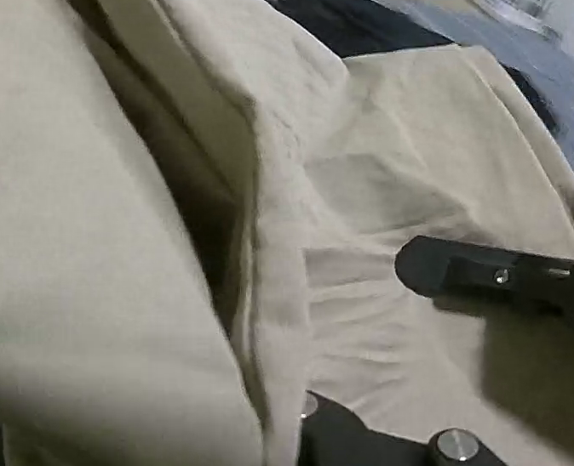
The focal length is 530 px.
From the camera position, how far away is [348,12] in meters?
0.816

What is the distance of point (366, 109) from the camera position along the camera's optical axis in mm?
288

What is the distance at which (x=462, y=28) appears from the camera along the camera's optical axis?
1152 millimetres

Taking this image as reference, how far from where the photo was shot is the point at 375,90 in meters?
0.300

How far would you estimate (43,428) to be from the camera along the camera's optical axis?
0.059 metres

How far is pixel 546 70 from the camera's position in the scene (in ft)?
4.091

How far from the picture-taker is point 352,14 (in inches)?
32.02

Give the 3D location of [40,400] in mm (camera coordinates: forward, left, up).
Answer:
(58, 30, -22)

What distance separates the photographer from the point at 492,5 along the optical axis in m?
1.534

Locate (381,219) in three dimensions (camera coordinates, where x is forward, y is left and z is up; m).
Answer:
(0.253, -0.047, 0.006)

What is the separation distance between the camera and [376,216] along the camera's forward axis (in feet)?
0.830

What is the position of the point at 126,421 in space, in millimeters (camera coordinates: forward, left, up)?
(63, 20, -25)
